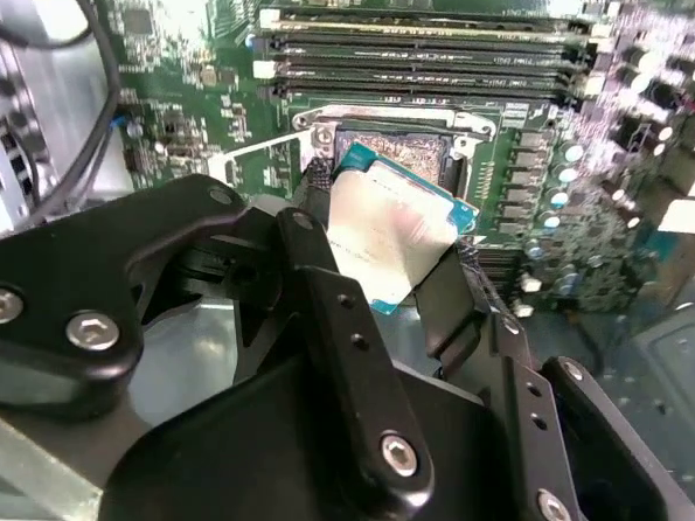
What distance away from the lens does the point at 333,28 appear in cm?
20.8

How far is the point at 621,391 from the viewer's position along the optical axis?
9.82 inches

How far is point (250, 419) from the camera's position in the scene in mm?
64

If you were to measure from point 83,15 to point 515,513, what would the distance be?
0.267 m

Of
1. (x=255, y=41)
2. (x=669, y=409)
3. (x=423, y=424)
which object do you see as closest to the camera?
(x=423, y=424)

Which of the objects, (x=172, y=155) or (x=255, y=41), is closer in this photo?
(x=255, y=41)

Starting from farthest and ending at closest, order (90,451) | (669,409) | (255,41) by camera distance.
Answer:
(669,409), (255,41), (90,451)

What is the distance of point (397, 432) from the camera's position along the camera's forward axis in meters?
0.064

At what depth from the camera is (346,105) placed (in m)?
0.229

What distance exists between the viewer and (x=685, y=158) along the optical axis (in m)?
0.227

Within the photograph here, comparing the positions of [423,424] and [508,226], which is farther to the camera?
[508,226]

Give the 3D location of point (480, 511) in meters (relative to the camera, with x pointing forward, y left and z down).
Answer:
(0.068, -0.020, 0.037)

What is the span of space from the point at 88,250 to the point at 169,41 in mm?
182

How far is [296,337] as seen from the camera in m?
0.088

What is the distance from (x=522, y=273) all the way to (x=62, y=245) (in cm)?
24.9

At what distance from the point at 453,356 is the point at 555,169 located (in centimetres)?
16.4

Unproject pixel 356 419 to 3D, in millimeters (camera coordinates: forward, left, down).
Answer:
(63, -1, 22)

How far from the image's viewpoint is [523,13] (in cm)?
20.4

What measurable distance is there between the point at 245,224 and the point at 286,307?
0.087 ft

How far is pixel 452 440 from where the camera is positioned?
0.078 meters

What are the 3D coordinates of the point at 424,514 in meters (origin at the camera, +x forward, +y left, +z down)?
(0.063, -0.011, 0.035)

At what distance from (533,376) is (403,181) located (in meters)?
0.069

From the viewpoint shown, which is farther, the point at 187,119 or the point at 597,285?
the point at 597,285
